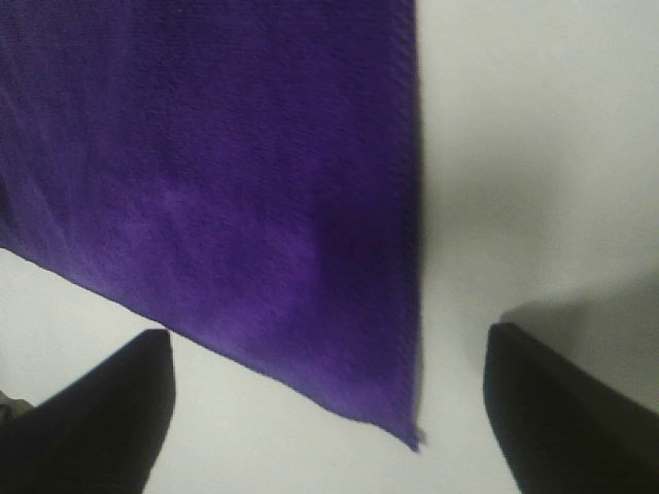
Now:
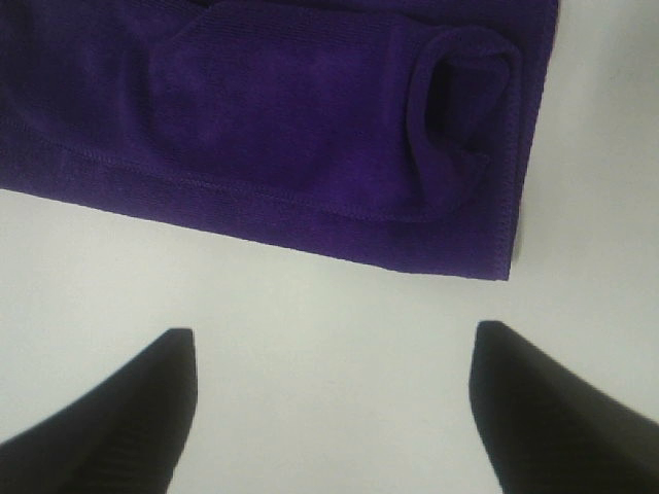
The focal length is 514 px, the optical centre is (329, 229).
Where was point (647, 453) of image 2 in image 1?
on the gripper
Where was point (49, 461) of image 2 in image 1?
on the gripper
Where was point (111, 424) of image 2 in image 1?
on the gripper
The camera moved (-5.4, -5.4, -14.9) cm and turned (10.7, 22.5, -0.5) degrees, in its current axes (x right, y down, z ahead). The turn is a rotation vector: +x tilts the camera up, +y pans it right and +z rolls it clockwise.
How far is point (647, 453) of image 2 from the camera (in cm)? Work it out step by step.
Same point in image 1: it moves with the camera, so can't triangulate
Estimated depth ~ 6.9 cm
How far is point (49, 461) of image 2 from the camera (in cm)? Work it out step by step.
Same point in image 1: it moves with the camera, so can't triangulate
Estimated depth ~ 6.8 cm
